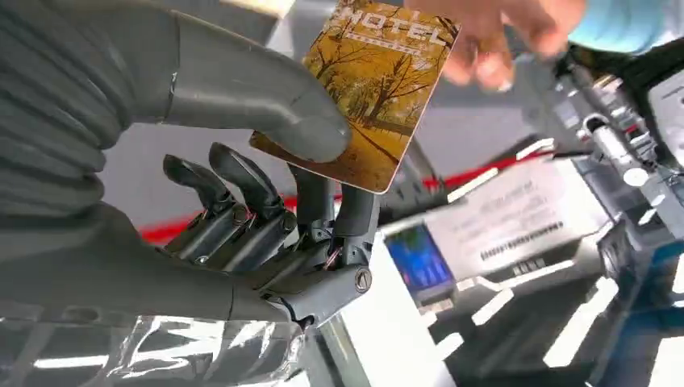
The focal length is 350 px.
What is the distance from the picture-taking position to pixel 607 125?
1525 mm

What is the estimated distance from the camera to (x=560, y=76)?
5.498 feet

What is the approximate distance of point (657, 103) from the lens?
1.355m

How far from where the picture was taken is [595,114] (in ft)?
5.069

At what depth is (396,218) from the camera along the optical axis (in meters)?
1.152

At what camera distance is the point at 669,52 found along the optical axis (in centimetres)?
138.9

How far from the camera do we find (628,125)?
4.977ft

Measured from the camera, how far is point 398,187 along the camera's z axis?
127.8cm
